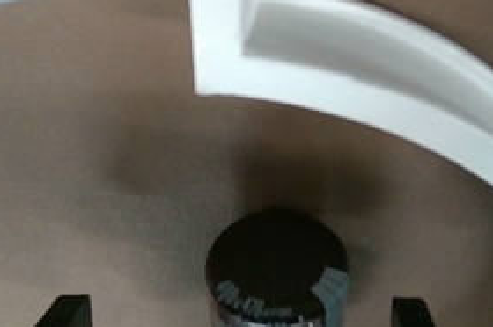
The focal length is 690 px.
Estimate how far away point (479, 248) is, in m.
0.157
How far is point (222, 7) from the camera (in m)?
0.096
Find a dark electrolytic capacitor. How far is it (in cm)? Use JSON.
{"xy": [279, 262], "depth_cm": 14.2}
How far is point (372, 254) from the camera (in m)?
0.161
